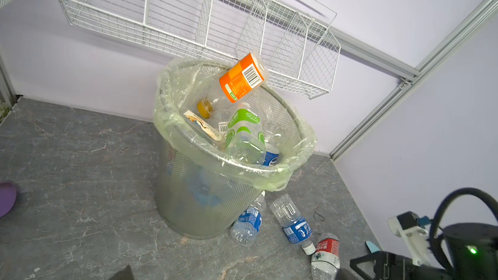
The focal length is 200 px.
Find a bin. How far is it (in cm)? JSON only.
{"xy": [207, 186], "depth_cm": 33.4}
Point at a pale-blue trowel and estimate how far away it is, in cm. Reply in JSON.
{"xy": [369, 244], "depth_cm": 68.5}
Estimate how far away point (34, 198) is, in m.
0.406
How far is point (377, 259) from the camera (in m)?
0.370
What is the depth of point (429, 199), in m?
0.669
